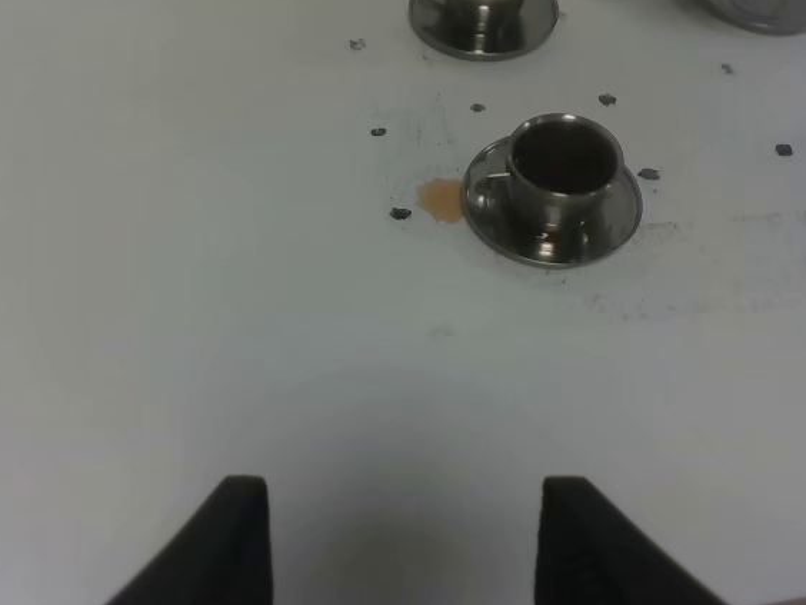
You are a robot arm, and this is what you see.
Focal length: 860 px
the orange tea stain horizontal offset from tool tip = Right by 2.8 centimetres.
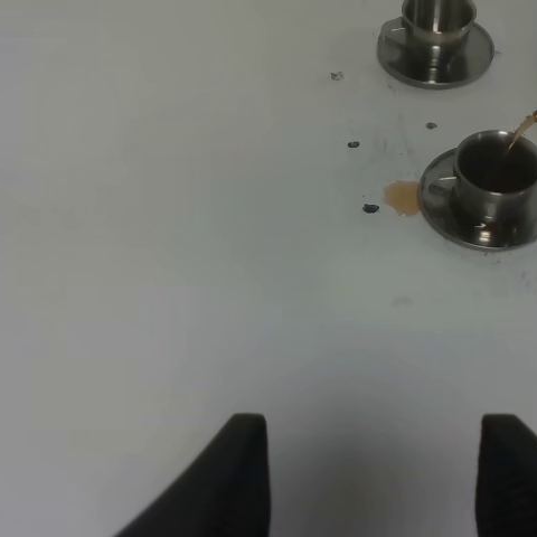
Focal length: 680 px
the spill horizontal offset from tool tip = Right by 2.7 centimetres.
